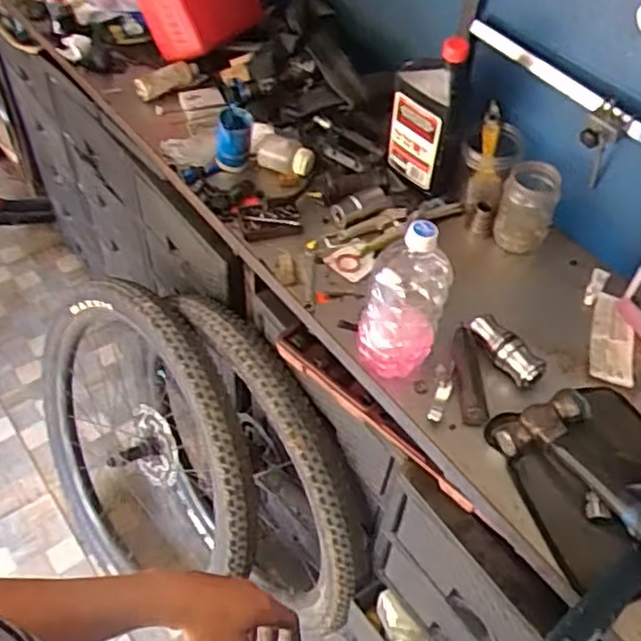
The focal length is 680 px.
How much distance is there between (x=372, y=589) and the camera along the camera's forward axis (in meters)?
1.090

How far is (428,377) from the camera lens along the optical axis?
32.97 inches

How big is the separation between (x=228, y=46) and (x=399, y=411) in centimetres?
75.4

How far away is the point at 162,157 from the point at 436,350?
0.521 m

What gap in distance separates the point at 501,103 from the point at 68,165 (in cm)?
108.7

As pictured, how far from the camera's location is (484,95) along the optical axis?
97.5 centimetres

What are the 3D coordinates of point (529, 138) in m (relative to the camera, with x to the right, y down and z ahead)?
(0.294, -0.255, 0.953)

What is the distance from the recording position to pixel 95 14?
1237 mm

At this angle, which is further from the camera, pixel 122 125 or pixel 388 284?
pixel 122 125

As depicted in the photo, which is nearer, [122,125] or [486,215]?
[486,215]

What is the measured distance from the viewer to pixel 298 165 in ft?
3.342

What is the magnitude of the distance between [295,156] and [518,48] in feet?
1.124

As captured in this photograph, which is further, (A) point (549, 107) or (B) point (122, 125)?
(B) point (122, 125)

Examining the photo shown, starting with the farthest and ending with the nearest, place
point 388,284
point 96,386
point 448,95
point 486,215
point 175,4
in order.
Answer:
point 96,386
point 175,4
point 486,215
point 448,95
point 388,284

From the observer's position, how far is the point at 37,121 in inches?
65.05

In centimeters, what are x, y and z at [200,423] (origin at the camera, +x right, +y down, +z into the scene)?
(-19.2, 16.5, 108.5)

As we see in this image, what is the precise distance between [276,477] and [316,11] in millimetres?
854

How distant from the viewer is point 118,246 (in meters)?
1.607

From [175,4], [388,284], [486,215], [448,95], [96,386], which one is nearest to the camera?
[388,284]

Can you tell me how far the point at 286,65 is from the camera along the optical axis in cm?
110.9

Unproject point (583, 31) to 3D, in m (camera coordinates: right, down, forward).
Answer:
(0.327, -0.359, 0.844)

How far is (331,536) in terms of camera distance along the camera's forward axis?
103.8 centimetres

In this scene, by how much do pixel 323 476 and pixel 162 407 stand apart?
518 mm
